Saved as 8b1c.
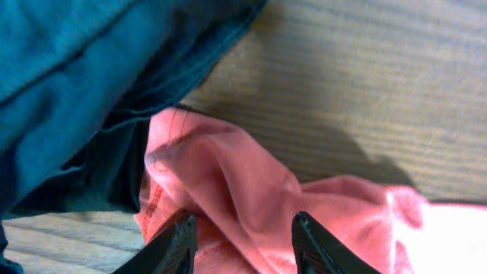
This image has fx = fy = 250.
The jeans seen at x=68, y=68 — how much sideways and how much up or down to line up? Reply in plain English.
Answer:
Aiming the tool tip at the jeans seen at x=68, y=68 without moving forward requires 3.9 centimetres left and 6.2 centimetres up.
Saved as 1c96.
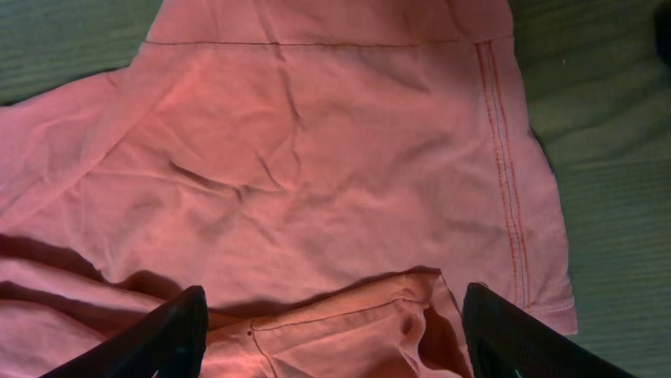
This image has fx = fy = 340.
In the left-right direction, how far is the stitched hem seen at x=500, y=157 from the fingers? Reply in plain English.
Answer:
Compared with the fingertips, the stitched hem seen at x=500, y=157 sits off to the side by 9.8 centimetres right.
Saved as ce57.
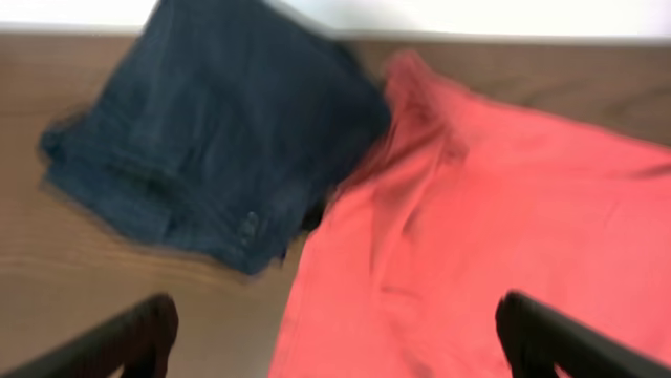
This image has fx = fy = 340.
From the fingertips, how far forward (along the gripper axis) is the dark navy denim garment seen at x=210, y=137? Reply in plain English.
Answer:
Looking down the gripper's axis, the fingertips are behind the dark navy denim garment seen at x=210, y=137 by 24.7 centimetres.
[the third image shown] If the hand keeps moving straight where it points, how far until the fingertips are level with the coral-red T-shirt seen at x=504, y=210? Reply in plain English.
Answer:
Along the tool axis, the coral-red T-shirt seen at x=504, y=210 sits beyond the tool tip by 27.3 centimetres.
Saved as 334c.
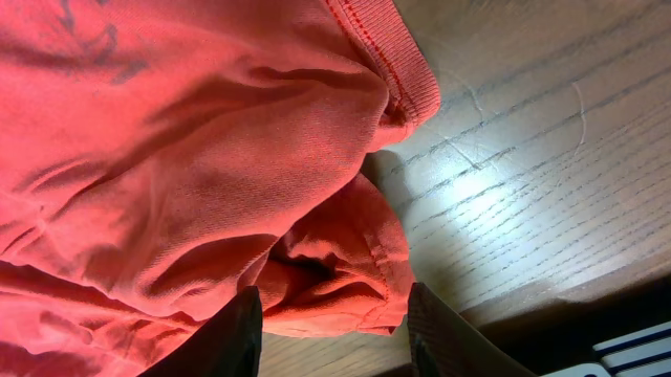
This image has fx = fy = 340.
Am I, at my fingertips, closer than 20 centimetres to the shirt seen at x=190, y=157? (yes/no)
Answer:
yes
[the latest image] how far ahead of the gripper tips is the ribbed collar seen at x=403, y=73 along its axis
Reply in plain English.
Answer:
Measured along the approach axis, the fingertips are short of the ribbed collar seen at x=403, y=73 by 7.5 centimetres.
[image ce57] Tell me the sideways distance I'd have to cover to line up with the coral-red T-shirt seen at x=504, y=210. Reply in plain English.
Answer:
Measured left/right from the fingertips, the coral-red T-shirt seen at x=504, y=210 sits 19.2 centimetres right.
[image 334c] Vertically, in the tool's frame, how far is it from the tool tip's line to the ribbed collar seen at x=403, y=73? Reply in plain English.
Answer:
In the end effector's frame, the ribbed collar seen at x=403, y=73's up/down displacement from the approach line is 5.5 centimetres up.
